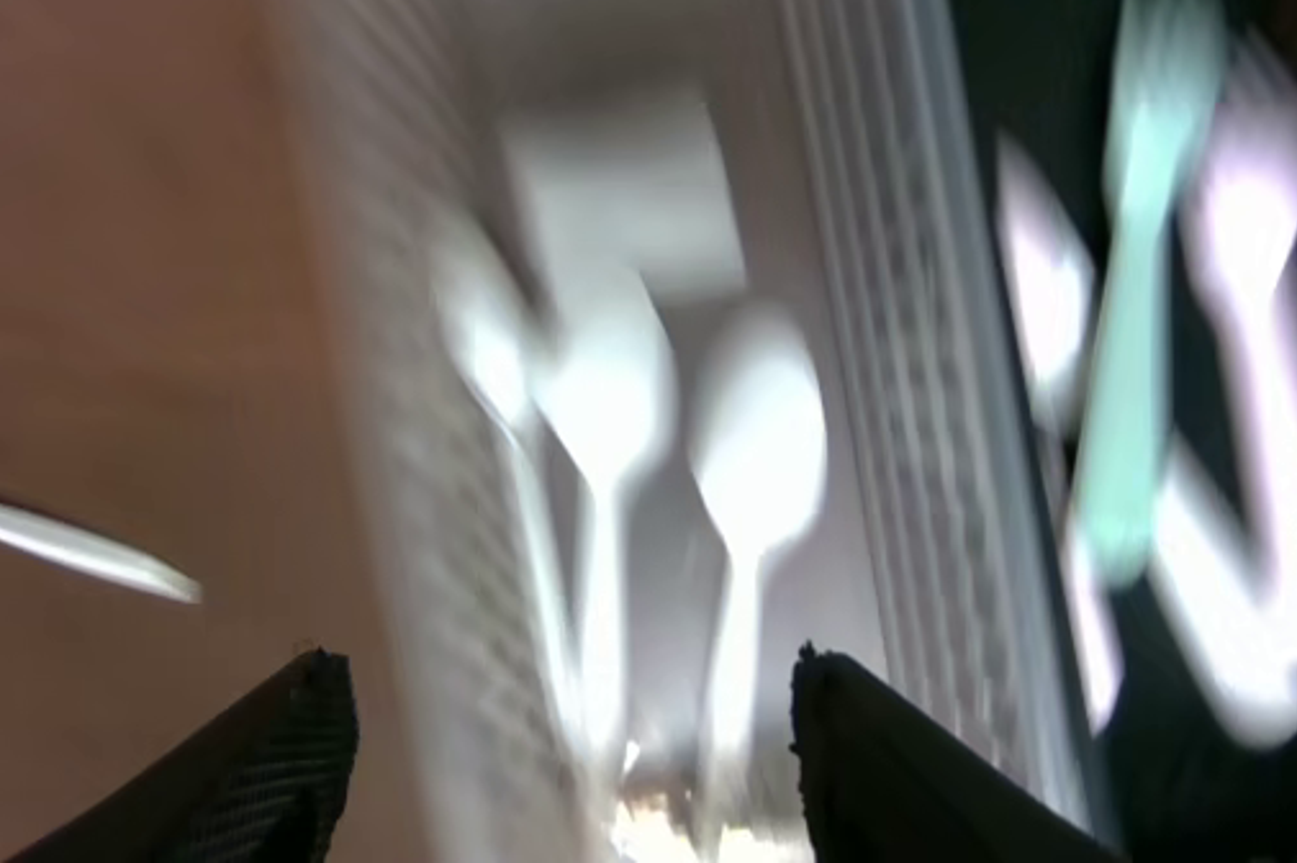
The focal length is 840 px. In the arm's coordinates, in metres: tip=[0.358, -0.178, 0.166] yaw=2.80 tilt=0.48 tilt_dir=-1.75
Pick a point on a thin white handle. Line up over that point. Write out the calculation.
Thin white handle: at (70, 545)
Where the gripper would land: (606, 519)
Offset right in the image ≈ -0.187 m
Offset up in the image ≈ -0.014 m
Image right, in the arm's axes = (cos(yaw), sin(yaw)) = (cos(2.80), sin(2.80)) = (-0.942, 0.335)
Image up, in the arm's axes = (-sin(yaw), cos(yaw)) = (-0.335, -0.942)
Move = offset right × image right + offset up × image up = -0.187 × (-0.942, 0.335) + (-0.014) × (-0.335, -0.942) = (0.181, -0.049) m
New position = tip + move = (0.358, -0.178) + (0.181, -0.049) = (0.539, -0.227) m
Distance to move = √(0.181² + (-0.049)²) = 0.188 m
Lined up before moving (within 0.02 m)? 0.188 ≥ 0.02, so no
